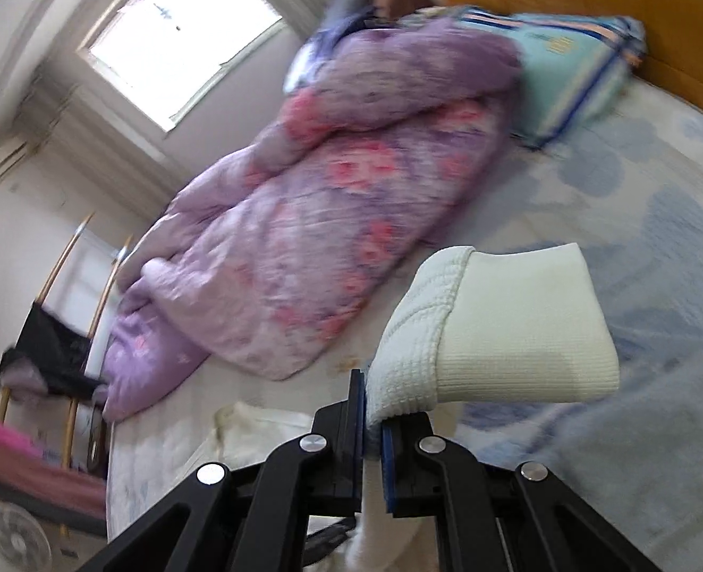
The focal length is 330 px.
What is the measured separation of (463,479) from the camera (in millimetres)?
62

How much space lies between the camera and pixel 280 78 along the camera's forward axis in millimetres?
2265

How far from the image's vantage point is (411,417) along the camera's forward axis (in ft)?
0.306

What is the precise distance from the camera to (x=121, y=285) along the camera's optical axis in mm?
1207

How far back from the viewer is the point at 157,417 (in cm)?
78.6

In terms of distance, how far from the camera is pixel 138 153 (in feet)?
7.281

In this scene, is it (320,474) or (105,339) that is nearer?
(320,474)

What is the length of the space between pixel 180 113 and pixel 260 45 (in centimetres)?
88.3

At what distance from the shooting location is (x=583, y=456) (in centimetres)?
19.8

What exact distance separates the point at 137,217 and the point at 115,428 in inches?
92.31

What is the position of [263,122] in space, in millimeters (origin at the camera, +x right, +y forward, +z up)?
(-753, 2479, 1391)

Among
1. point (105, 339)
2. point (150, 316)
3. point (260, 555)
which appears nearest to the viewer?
point (260, 555)

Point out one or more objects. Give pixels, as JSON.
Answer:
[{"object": "fan", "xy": [20, 537]}, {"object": "purple floral quilt", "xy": [312, 249]}, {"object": "jacket", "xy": [259, 431]}, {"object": "teal striped pillow", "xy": [568, 63]}, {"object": "flower-print sheet", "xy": [685, 217]}]

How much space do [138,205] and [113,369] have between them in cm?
218.5

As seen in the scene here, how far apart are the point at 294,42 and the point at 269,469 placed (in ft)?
9.461

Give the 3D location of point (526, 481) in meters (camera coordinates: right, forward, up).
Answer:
(0.041, 0.059, -0.046)

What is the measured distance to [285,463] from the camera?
0.069 meters

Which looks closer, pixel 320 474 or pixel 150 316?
pixel 320 474
